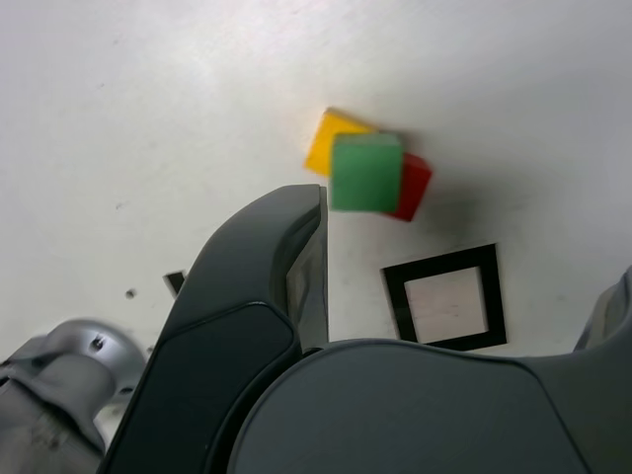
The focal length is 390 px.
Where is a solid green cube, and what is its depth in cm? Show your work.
Pixel: (367, 160)
Edge pixels: (331, 170), (401, 173)
Apparent span = √((401 − 331)² + (173 − 170)²) = 70 px
True span ≈ 4.2 cm
Depth = focal length × true span / apparent span = 390 × 4.2 / 70 = 23.4 cm
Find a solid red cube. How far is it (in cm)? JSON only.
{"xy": [416, 173], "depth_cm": 25.1}
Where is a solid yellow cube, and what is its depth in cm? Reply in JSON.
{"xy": [334, 123], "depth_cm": 26.1}
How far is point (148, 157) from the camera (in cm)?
30.8
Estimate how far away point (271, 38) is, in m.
0.260
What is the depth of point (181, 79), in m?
0.279
